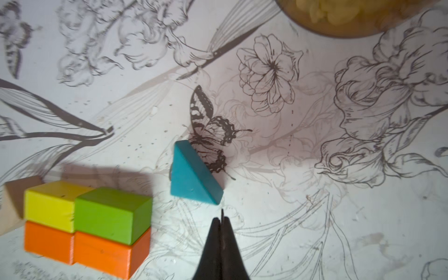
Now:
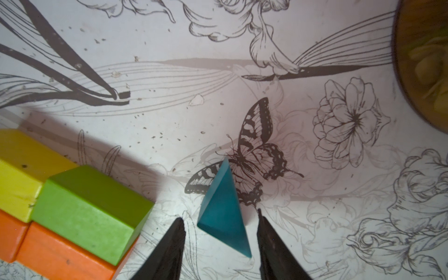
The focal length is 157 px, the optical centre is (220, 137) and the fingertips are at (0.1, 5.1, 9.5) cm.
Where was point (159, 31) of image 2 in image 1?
[116, 79]
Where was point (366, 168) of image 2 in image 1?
[302, 100]
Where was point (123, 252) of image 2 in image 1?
[133, 233]
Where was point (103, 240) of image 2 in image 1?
[117, 228]
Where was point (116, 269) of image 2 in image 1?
[132, 248]
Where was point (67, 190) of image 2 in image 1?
[88, 201]
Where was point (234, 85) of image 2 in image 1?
[174, 87]
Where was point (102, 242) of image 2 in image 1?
[117, 229]
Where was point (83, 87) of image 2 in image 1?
[86, 136]
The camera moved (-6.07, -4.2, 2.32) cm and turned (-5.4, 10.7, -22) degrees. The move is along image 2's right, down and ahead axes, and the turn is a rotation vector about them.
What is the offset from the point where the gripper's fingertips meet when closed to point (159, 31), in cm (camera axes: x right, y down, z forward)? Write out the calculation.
In image 1: (116, 79)
Lens distortion: small
Without the rotation = (116, 79) rotated by (5.4, -10.7, 22) degrees = (101, 2)
Disparity in x = 101 - 159 = -58 px
Pixels from centre = 101 - 220 = -119 px
Depth = (focal length * move right - pixels from centre * move ahead) / disparity = (157 * (-6.07) - (-119) * 2.32) / (-58) = (-952.99 - (-276.08)) / (-58) = -676.91 / (-58) = 11.7 cm
Right of the camera ≈ -4.5 cm
Down from the camera ≈ -7.3 cm
From the fingertips = (right, down, depth) - fingertips = (-4.5, -7.3, 11.7) - (0.1, 5.1, 9.5) = (-4.6, -12.4, 2.2) cm
Is that point where the fingertips would close? no
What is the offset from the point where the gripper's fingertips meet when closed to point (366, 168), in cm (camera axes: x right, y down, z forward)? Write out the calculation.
In image 1: (302, 100)
Lens distortion: small
Without the rotation = (302, 100) rotated by (5.4, -10.7, 22) degrees = (279, 114)
Disparity in x = 279 - 366 = -87 px
Pixels from centre = 279 - 220 = 59 px
Depth = (focal length * move right - pixels from centre * move ahead) / disparity = (157 * (-6.07) - 59 * 2.32) / (-87) = (-952.99 - 136.88) / (-87) = -1089.87 / (-87) = 12.5 cm
Right of the camera = (x - centre x) * depth / focal length = (366 - 220) * 12.5 / 157 = 11.6 cm
Down from the camera = (y - centre y) * depth / focal length = (168 - 137) * 12.5 / 157 = 2.5 cm
From the fingertips = (right, down, depth) - fingertips = (11.6, 2.5, 12.5) - (0.1, 5.1, 9.5) = (11.5, -2.6, 3.0) cm
Is that point where the fingertips would close? no
